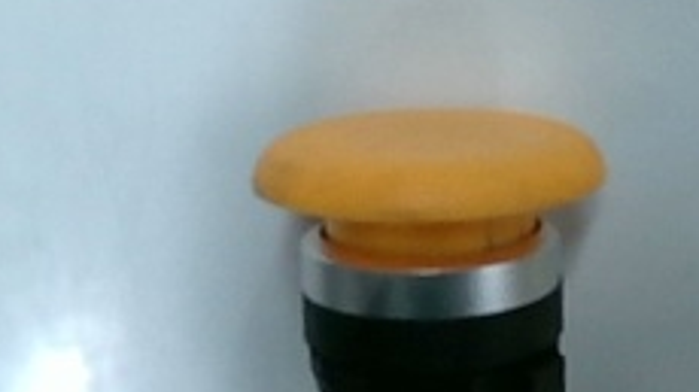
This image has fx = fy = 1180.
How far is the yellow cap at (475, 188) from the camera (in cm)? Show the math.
Physical size ≈ 3.9 cm
Opposite edges: (256, 188), (597, 188)
Apparent size = 597 - 256 = 341 px
Depth = focal length · physical size / apparent size = 1180 · 3.9 / 341 = 13.5 cm
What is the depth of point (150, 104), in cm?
15.3
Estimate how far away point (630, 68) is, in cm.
15.0
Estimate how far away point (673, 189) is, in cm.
15.4
